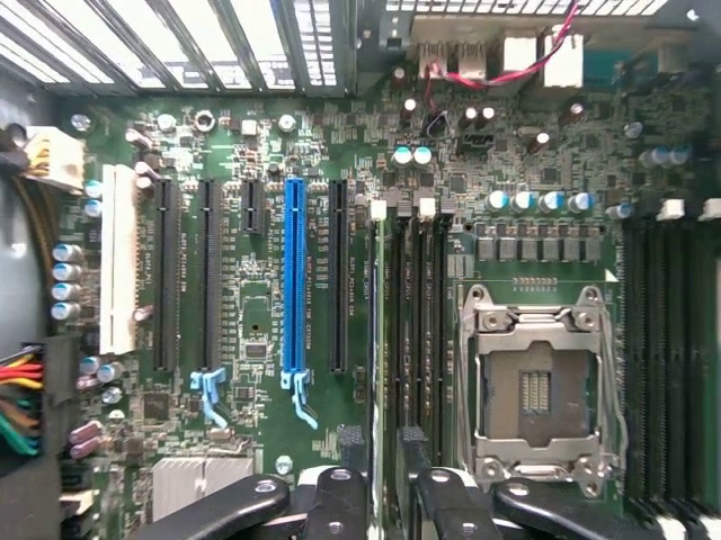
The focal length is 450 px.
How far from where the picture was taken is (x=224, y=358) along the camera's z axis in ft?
0.707

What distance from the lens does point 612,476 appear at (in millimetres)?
215

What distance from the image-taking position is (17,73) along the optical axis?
7.57 inches

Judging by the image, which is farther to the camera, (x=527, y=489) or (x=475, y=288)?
(x=475, y=288)

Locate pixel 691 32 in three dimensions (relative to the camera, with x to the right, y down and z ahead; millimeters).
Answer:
(145, -107, 192)

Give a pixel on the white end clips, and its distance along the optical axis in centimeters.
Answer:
[380,208], 19.8 centimeters

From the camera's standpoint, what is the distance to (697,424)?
216 mm

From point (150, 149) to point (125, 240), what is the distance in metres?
0.047

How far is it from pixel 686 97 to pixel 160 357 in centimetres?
28.9

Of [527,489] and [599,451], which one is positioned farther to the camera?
[599,451]

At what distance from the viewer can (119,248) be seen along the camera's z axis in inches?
8.08

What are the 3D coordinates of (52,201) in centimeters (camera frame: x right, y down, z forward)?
(-14.6, -3.5, 20.9)

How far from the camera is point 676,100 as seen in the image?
0.728 ft

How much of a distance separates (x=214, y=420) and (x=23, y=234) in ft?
0.406

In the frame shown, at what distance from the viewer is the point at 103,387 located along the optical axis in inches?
8.39

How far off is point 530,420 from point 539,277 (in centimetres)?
7.0

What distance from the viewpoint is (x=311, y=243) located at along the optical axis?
217 millimetres

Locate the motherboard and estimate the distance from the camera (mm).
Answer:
[254,314], 216 mm
